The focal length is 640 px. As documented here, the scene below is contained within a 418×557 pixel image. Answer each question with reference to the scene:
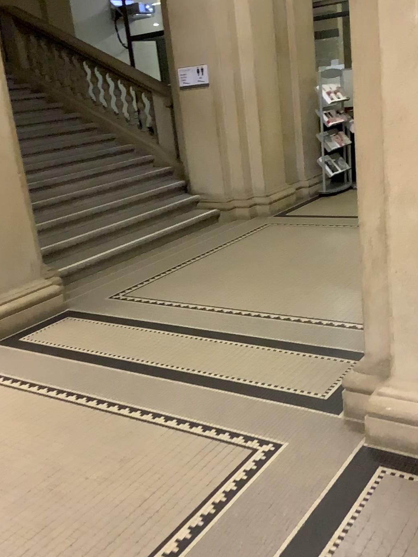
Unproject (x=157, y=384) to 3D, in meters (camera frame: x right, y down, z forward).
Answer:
(-0.30, 0.61, 3.72)

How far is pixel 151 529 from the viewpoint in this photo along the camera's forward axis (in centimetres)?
246

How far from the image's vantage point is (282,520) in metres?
2.42

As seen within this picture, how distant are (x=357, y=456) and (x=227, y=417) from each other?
2.37ft

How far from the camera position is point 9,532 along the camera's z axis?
2.55m

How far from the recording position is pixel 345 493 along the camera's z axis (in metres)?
2.54

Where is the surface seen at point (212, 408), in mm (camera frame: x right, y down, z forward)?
(18, 677, 3358)

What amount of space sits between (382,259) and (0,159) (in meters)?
3.10

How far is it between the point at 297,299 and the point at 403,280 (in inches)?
80.2

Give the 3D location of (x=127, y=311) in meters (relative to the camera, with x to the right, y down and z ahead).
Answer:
(-0.63, 0.25, 5.01)

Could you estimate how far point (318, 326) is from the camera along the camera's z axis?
13.9 ft

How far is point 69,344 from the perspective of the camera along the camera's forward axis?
444 centimetres

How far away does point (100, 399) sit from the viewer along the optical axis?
3605 mm

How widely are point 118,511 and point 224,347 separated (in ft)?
5.50

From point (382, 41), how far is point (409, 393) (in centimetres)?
146

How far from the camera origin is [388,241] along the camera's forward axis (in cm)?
266

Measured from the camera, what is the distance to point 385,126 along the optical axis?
2560mm
